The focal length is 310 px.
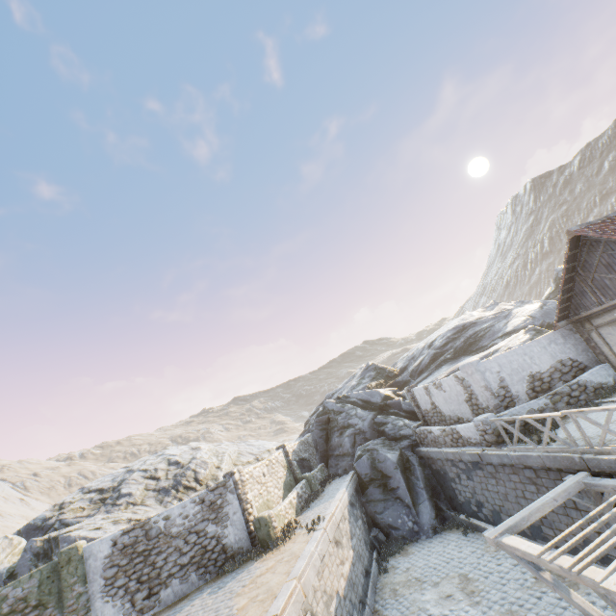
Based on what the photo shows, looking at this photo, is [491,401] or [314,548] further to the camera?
[491,401]

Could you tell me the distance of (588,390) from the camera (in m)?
12.2

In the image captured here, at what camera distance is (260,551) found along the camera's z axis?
12.3m

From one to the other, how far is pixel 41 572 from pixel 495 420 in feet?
54.6

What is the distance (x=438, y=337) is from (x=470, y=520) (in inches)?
730

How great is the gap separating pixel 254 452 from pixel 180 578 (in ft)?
48.4

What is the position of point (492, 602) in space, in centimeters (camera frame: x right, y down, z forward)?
(567, 904, 947)

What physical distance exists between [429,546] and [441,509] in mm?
2048

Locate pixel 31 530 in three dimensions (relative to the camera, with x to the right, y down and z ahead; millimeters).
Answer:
(-15147, 12197, 16859)

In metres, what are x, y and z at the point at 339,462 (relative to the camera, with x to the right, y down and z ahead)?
(2.09, 10.31, 20.55)

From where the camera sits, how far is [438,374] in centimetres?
2381

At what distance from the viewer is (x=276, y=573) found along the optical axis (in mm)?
9664

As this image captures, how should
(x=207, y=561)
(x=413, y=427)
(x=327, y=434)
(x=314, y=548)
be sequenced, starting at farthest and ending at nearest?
(x=327, y=434)
(x=413, y=427)
(x=207, y=561)
(x=314, y=548)

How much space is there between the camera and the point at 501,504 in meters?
11.9

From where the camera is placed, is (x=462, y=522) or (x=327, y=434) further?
(x=327, y=434)

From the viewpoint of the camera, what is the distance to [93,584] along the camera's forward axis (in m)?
10.8

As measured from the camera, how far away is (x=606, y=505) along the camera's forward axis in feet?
20.7

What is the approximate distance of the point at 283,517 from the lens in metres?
13.9

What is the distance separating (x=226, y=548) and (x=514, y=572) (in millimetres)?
10350

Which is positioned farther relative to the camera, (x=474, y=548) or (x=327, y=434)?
(x=327, y=434)

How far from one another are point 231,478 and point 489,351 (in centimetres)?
1851

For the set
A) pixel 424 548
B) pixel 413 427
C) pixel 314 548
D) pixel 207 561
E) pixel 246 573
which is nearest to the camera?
pixel 314 548

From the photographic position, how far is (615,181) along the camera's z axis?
256 ft
